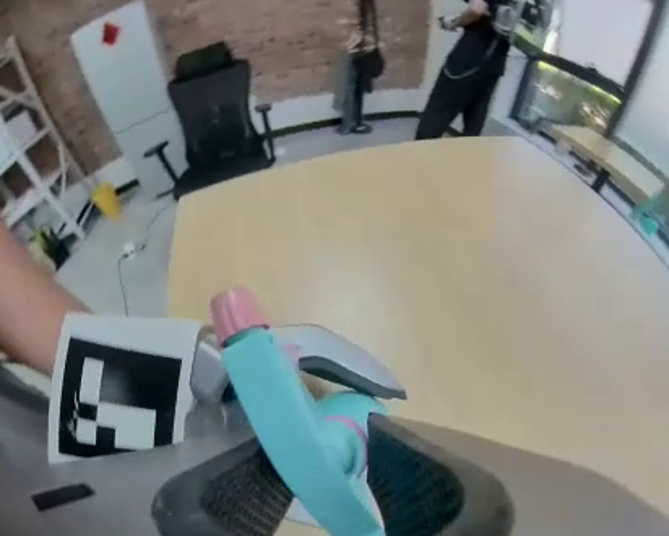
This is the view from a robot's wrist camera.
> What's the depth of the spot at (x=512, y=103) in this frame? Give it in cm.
Depth: 186.6 cm.
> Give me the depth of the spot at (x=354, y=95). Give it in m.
The spot at (x=354, y=95) sits about 2.296 m away.
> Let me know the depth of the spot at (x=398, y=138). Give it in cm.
Maybe 252.6 cm.
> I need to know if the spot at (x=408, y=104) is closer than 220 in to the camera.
yes
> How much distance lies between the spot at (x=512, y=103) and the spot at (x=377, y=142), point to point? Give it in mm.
About 1415 mm, straight-line.
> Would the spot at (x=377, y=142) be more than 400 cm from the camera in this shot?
no
